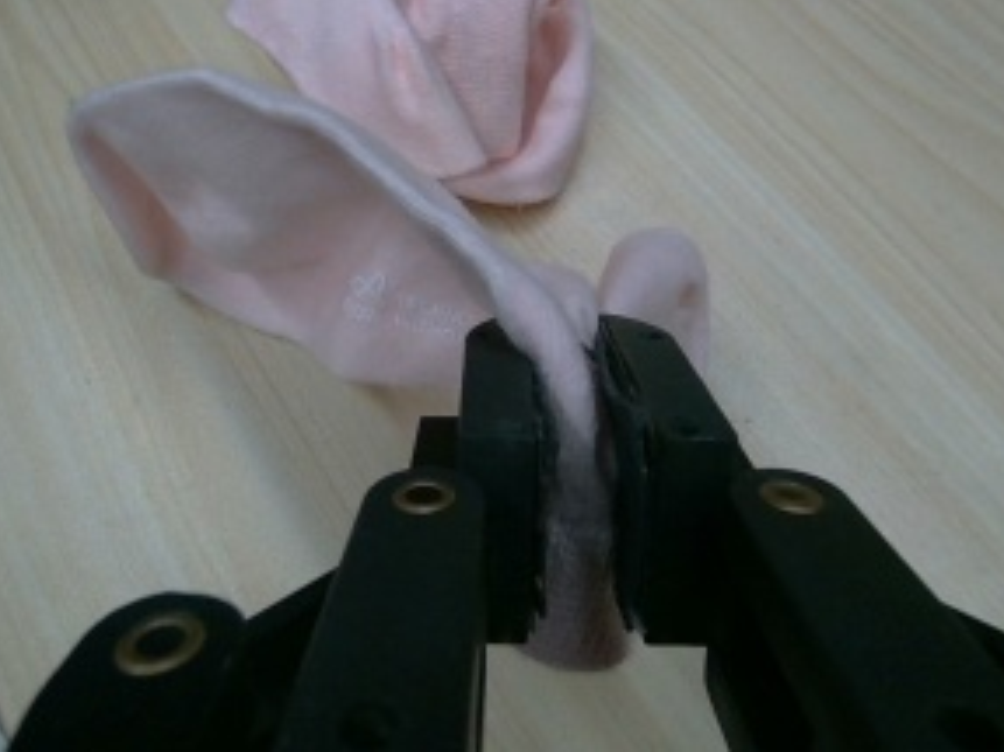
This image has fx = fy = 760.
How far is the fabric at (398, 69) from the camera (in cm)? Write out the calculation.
Actual size ~ 7.1 cm
Edge pixels: (285, 69), (589, 69)
Size in the image = 589 - 285 = 304 px
Depth = focal length * actual size / size in the image = 760 * 7.1 / 304 = 17.8 cm
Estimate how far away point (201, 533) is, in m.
0.17
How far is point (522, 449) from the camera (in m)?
0.08
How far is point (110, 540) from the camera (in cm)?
16.5
